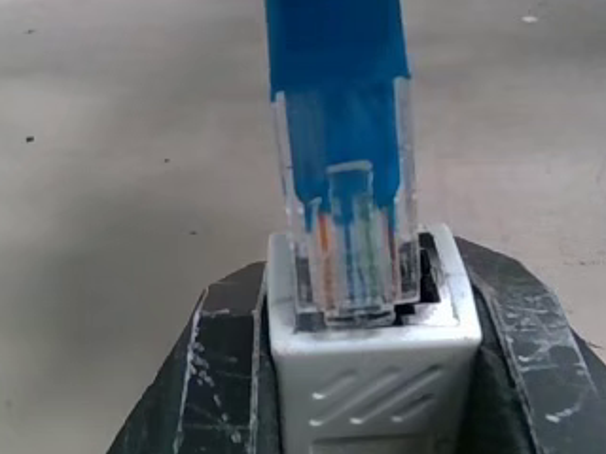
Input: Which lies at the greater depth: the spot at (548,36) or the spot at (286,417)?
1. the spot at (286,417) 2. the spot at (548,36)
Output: 2
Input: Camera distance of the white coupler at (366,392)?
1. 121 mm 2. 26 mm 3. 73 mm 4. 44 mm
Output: 3
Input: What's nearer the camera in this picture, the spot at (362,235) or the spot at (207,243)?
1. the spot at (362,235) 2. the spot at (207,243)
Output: 1
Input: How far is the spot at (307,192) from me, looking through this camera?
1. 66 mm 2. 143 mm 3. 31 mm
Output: 1
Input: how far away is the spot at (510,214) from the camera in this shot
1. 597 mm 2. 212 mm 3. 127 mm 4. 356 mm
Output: 3
